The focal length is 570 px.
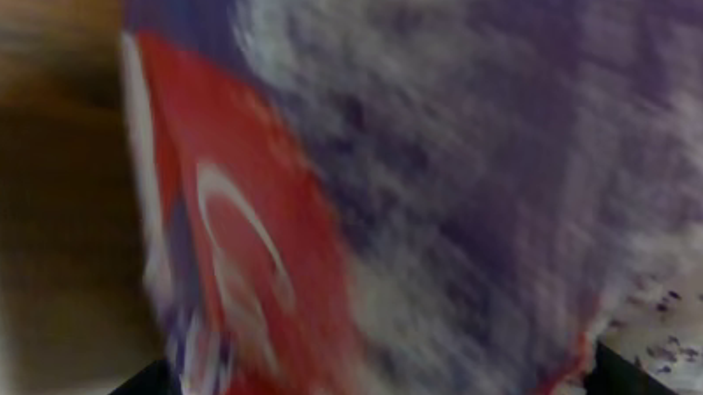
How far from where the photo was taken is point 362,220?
0.070m

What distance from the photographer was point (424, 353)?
0.237 feet

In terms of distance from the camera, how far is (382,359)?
0.073 m

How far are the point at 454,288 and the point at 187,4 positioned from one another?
0.160 feet

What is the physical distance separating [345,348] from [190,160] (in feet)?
0.106

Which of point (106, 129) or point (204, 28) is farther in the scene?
point (106, 129)

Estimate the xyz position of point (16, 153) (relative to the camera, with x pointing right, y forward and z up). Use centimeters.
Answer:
(-5.2, 8.8, 0.7)

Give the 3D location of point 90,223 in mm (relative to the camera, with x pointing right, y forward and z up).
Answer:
(-43, 95, -4)

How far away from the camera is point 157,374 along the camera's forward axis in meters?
0.088

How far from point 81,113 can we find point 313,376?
5.5 cm

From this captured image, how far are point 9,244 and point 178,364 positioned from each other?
33mm

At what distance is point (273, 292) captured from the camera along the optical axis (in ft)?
0.248

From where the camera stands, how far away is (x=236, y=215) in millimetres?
75

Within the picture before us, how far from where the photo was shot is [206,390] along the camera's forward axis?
0.284 ft

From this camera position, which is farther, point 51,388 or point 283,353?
point 51,388

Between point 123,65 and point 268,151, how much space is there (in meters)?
0.036

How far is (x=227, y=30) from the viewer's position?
0.227 feet

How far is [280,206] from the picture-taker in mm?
72

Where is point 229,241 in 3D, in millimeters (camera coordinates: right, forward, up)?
(-16, 77, -6)
